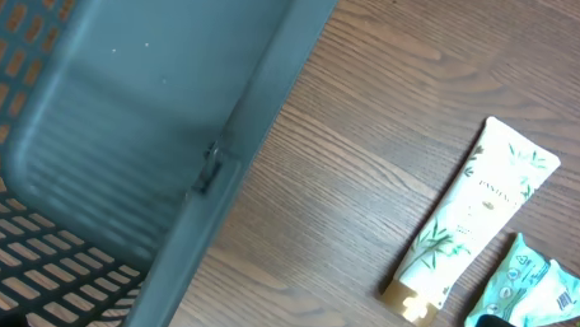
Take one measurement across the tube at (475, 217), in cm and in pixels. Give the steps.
True size ~ 20.7 cm
Endpoints: (410, 320), (525, 138)
Size in the image = sqrt((525 - 410)**2 + (320 - 138)**2) = 215 px
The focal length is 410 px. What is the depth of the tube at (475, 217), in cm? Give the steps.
Distance from the camera = focal length * true size / size in the image = 410 * 20.7 / 215 = 39.5 cm
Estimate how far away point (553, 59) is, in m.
0.406
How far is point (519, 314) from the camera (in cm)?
36.2
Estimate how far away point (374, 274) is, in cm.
42.1
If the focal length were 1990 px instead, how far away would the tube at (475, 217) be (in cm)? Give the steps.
Distance from the camera = focal length * true size / size in the image = 1990 * 20.7 / 215 = 191.6 cm
